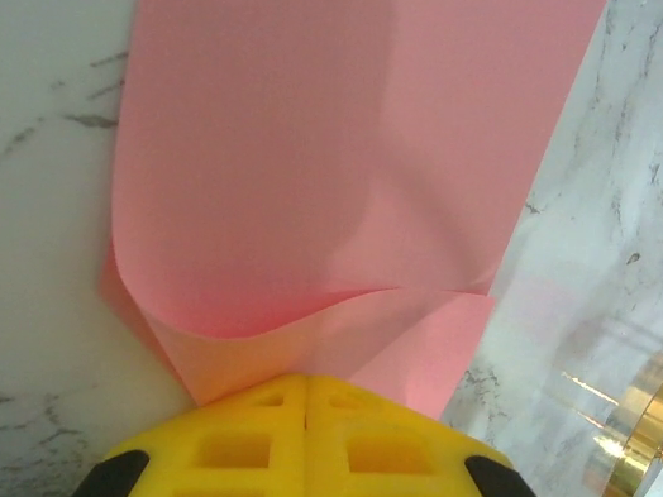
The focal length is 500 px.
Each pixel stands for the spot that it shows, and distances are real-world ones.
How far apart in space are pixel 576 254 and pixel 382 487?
135 mm

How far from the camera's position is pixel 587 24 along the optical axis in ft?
0.376

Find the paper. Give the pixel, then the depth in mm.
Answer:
(340,135), 75 mm

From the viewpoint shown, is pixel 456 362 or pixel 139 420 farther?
pixel 456 362

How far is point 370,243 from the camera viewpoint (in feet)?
0.294

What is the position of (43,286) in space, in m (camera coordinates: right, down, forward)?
(-0.032, 0.004, 0.053)

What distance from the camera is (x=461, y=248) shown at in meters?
0.113

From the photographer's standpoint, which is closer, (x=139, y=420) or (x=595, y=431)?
(x=139, y=420)

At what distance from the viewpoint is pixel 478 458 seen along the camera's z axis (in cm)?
6.4

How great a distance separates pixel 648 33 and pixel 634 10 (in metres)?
0.015

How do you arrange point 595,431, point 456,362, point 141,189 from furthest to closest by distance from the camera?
point 595,431 → point 456,362 → point 141,189

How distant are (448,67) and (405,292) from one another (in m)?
0.044

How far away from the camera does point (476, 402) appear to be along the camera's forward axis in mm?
157

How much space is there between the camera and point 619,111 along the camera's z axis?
0.146 meters

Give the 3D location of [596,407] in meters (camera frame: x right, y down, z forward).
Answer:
(0.150, 0.091, 0.289)

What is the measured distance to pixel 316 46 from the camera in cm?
6.6

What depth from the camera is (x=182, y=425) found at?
0.070m
